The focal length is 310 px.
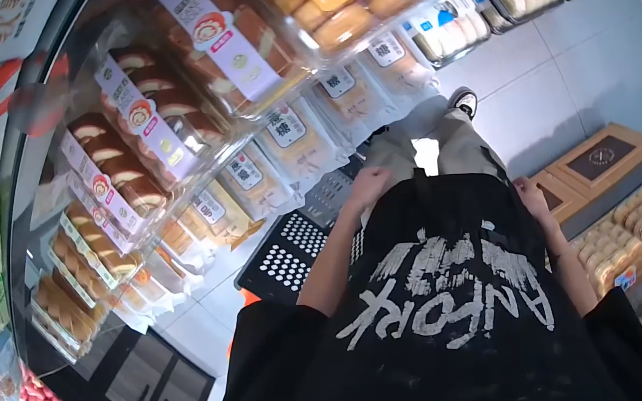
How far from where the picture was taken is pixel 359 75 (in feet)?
1.77

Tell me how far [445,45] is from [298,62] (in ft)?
1.24

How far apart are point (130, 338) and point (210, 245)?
1.38 m

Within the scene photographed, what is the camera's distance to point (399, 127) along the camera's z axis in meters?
1.18

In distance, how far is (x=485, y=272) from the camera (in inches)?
10.19

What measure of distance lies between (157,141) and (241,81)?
0.12 metres

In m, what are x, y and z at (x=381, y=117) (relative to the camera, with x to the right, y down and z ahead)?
(0.118, -0.168, 0.592)

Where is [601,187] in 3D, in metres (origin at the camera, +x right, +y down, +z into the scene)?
(0.972, -0.101, 0.743)

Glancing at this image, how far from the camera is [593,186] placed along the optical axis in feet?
2.55

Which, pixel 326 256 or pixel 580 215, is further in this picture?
pixel 580 215

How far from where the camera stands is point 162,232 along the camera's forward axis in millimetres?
769

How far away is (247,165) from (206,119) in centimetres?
25.4

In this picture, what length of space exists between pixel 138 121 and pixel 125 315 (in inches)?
31.16

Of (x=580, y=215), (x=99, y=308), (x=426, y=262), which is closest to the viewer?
(x=426, y=262)

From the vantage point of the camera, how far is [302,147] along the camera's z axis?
0.54 meters

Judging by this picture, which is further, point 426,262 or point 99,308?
point 99,308

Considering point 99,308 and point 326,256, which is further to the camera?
point 99,308

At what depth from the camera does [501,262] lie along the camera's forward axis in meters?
0.28

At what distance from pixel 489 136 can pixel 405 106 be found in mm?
770

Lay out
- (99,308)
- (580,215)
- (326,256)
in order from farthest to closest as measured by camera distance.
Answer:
(580,215) > (99,308) > (326,256)

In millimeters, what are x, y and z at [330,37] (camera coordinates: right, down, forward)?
(6, -148, 248)

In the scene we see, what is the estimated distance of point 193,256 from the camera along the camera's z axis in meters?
0.77

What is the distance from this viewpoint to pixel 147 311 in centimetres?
78.8
